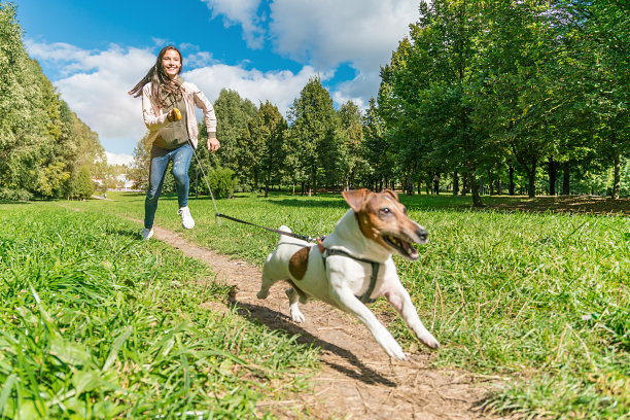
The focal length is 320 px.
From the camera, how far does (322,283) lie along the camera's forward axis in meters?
2.36

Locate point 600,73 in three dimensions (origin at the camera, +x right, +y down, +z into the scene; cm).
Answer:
(836, -399, 933)

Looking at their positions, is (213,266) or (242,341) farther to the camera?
(213,266)

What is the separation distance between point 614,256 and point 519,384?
9.02ft

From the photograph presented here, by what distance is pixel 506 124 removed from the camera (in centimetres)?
1352

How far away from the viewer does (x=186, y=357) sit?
6.22 feet

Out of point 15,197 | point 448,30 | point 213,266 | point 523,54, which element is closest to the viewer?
point 213,266

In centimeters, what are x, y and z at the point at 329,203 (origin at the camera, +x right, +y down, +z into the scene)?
(95, -42, 2019)

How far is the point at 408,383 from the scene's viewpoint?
2117mm

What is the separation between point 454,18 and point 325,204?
11.4 metres

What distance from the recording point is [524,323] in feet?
8.87

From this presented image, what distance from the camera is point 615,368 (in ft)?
6.35

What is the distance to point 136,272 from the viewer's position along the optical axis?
3402mm

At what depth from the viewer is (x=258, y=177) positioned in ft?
126

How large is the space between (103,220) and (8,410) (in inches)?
339

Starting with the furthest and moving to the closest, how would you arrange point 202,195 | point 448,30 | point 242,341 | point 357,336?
point 202,195 > point 448,30 > point 357,336 > point 242,341

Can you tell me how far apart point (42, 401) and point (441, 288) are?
134 inches

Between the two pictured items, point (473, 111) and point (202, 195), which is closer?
point (473, 111)

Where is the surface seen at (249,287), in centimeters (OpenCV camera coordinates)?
(-85, 101, 414)

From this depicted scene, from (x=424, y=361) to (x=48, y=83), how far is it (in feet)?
150

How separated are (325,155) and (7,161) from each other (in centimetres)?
2593

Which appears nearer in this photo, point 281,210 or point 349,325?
point 349,325

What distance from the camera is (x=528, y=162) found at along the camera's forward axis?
25906mm
